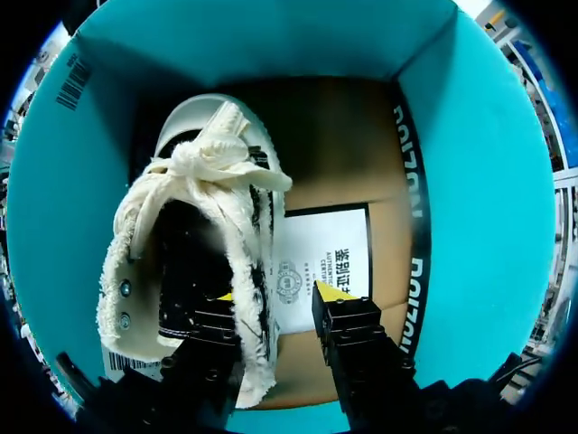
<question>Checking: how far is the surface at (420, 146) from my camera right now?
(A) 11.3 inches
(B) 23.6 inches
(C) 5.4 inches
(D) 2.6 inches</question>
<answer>C</answer>
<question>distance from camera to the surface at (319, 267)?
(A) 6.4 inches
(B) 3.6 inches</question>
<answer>A</answer>
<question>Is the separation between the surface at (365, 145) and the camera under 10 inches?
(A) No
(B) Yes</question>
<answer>B</answer>
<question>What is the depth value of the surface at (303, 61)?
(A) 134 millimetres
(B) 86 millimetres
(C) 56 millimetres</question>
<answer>A</answer>
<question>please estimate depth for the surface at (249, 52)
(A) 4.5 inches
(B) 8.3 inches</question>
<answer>A</answer>
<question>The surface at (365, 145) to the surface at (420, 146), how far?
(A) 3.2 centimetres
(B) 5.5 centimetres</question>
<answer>B</answer>
